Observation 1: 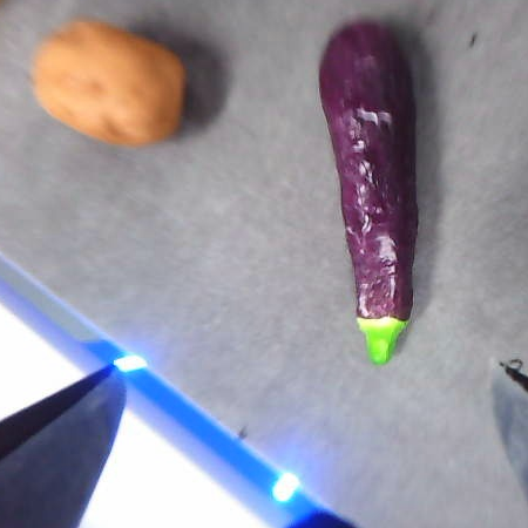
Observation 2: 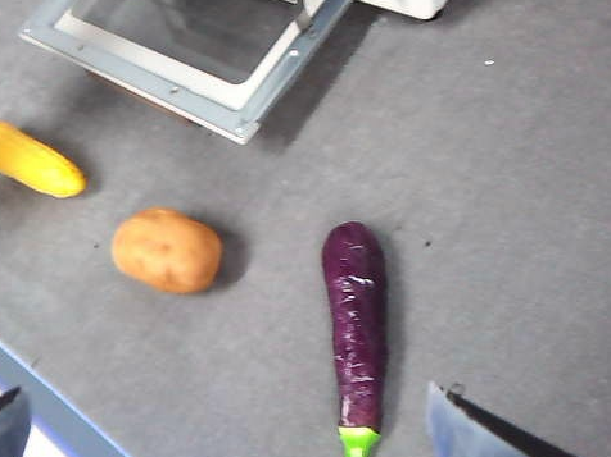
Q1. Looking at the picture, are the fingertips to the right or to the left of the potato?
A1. right

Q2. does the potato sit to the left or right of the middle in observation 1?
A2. left

